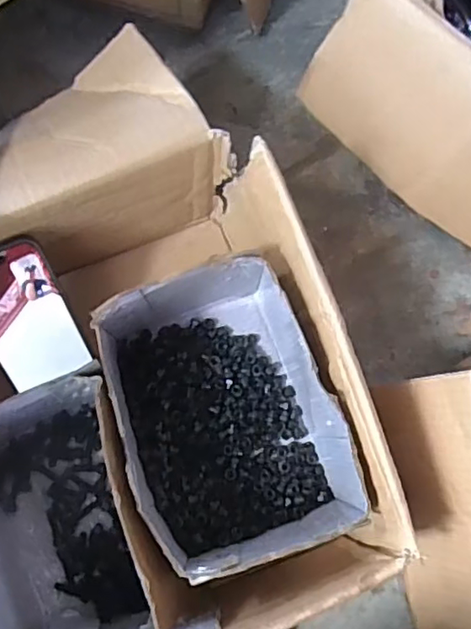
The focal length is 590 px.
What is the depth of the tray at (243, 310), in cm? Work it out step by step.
Edges: (182, 272), (277, 559)
Real span ≈ 24.1 cm
Span in the image = √((277 − 182)² + (559 − 272)²) = 302 px
Depth = focal length × real span / span in the image = 590 × 24.1 / 302 = 47.1 cm
